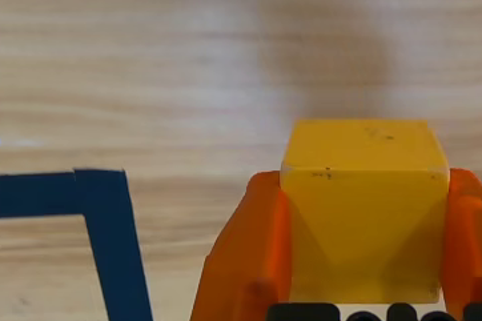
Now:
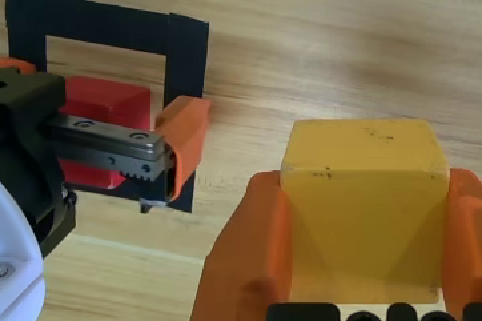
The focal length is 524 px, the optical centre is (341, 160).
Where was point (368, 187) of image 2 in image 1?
moved
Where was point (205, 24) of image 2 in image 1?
[120, 173]
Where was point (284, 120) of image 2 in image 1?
hidden
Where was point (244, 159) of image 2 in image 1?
hidden
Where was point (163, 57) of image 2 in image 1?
[80, 218]
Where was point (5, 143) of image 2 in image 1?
out of view
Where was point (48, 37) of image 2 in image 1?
out of view
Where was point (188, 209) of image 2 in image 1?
out of view
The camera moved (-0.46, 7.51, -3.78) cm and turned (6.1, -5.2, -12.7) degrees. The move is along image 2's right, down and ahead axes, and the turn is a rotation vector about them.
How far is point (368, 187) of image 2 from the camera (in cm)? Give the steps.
Same point in image 1: it moved, so can't triangulate
Depth by eye: about 13.3 cm
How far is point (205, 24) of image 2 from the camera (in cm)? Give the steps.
Same point in image 1: (120, 173)
Lens distortion: small
Without the rotation = (120, 173) rotated by (-6.1, 5.2, 12.7) degrees = (170, 185)
Parallax in y = 185 - 24 = 161 px
Pixels from centre = 185 - 160 = 25 px
Depth = (focal length * move down - pixels from centre * move ahead) / parallax = (524 * 7.51 - 25 * (-3.78)) / 161 = (3935.24 - (-94.5)) / 161 = 4029.74 / 161 = 25.0 cm
